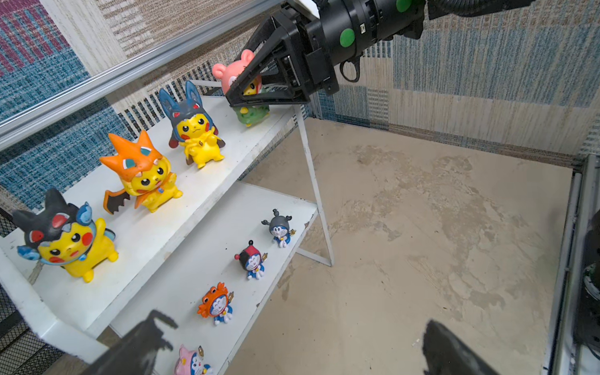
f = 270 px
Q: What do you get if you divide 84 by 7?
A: Dividing 84 by 7 gives 12.
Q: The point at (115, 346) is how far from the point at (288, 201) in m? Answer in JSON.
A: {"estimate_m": 0.387}
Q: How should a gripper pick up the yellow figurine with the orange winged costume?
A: Gently, around its body, avoiding the wings.
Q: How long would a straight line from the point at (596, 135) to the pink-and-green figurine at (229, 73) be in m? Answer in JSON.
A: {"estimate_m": 0.741}
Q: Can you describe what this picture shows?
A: A black robotic gripper reaches for one of several colorful toy figurines lined up on a white two-level shelf above a beige floor.
